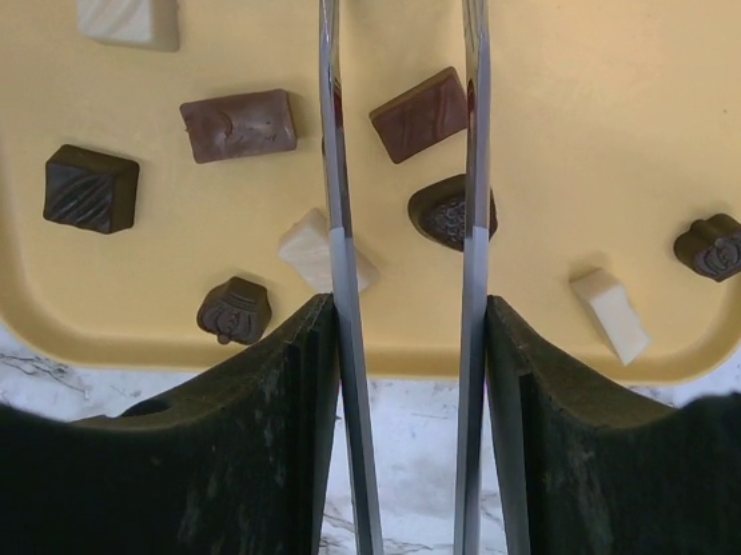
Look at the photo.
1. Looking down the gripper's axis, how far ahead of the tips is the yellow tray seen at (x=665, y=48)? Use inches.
3.8 in.
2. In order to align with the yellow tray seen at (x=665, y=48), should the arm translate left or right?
Right.
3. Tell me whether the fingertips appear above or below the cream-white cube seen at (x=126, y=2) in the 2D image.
Below.
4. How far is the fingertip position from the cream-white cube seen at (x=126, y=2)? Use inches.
5.2 in.
